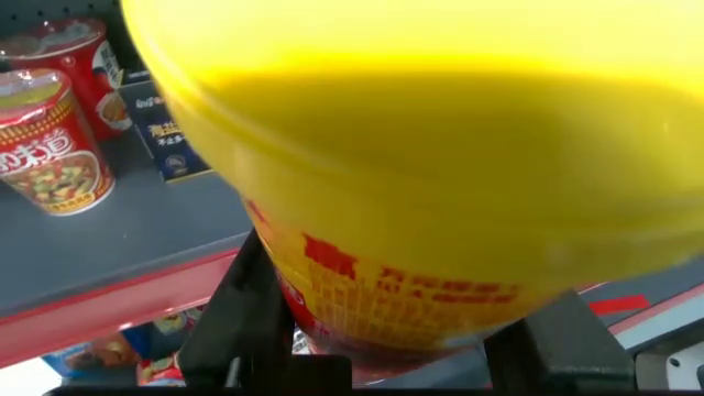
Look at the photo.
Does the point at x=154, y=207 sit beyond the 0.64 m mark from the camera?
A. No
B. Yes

A

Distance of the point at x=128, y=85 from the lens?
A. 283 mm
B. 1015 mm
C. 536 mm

A

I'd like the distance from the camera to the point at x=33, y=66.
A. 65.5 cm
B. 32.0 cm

B

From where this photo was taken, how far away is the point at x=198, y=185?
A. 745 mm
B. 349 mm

B

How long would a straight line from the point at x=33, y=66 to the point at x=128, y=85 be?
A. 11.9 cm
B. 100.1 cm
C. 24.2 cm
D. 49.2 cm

A

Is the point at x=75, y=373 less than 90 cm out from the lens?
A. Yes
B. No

A

